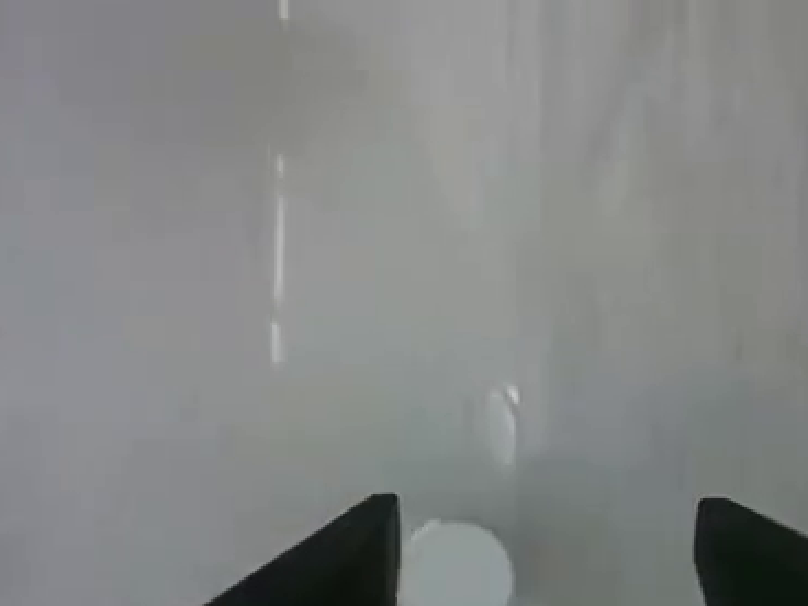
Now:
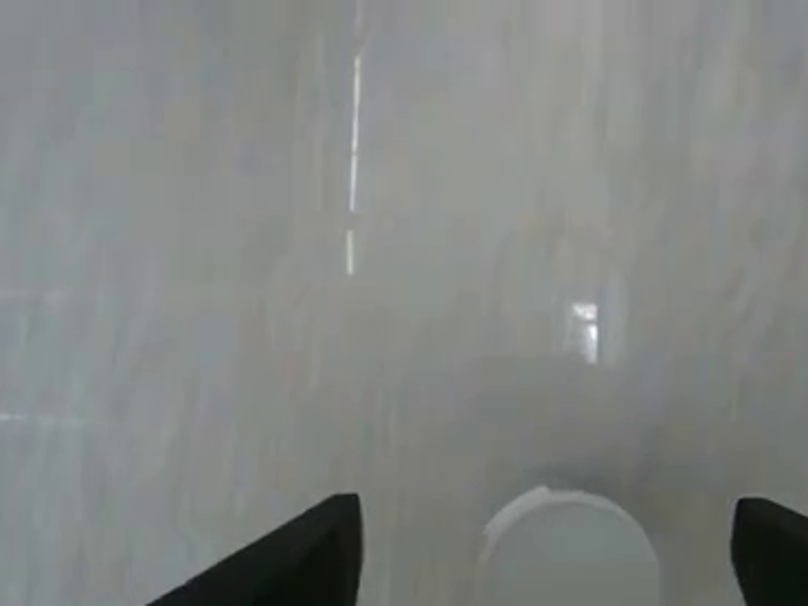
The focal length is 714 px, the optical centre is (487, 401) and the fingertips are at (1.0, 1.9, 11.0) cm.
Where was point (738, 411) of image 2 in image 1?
[602, 469]
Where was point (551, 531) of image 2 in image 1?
[447, 551]
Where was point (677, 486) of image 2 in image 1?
[549, 528]
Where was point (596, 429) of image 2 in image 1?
[486, 483]
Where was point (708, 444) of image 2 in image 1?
[569, 495]
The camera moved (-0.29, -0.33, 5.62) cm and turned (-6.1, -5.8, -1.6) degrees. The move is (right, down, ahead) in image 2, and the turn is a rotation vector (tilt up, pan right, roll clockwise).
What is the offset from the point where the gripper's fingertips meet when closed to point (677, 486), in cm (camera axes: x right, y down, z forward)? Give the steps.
Match in image 1: (549, 528)
Lens distortion: small
With the camera's turn undone = (549, 528) rotated by (6.1, 5.8, 1.6) degrees = (619, 455)
Disparity in x = 619 - 677 = -58 px
Pixels from centre = 619 - 487 = 132 px
Depth = (focal length * move right - pixels from centre * move ahead) / disparity = (714 * (-0.29) - 132 * 5.62) / (-58) = (-207.06 - 741.84) / (-58) = -948.9 / (-58) = 16.4 cm
Right of the camera = (x - centre x) * depth / focal length = (677 - 487) * 16.4 / 714 = 4.4 cm
Down from the camera = (y - centre y) * depth / focal length = (486 - 401) * 16.4 / 714 = 2.0 cm
Offset = (right, down, depth) - fingertips = (4.4, 2.0, 16.4) - (1.0, 1.9, 11.0) = (3.4, 0.1, 5.4) cm
Between the fingers? no
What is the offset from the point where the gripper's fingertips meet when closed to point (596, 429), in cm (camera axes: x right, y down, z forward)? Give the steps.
Match in image 1: (486, 483)
Lens distortion: small
With the camera's turn undone = (486, 483) rotated by (6.1, 5.8, 1.6) degrees = (557, 408)
Disparity in x = 557 - 596 = -39 px
Pixels from centre = 557 - 487 = 70 px
Depth = (focal length * move right - pixels from centre * move ahead) / disparity = (714 * (-0.29) - 70 * 5.62) / (-39) = (-207.06 - 393.4) / (-39) = -600.46 / (-39) = 15.4 cm
Right of the camera = (x - centre x) * depth / focal length = (596 - 487) * 15.4 / 714 = 2.4 cm
Down from the camera = (y - centre y) * depth / focal length = (429 - 401) * 15.4 / 714 = 0.6 cm
Offset = (right, down, depth) - fingertips = (2.4, 0.6, 15.4) - (1.0, 1.9, 11.0) = (1.4, -1.3, 4.4) cm
Between the fingers? no
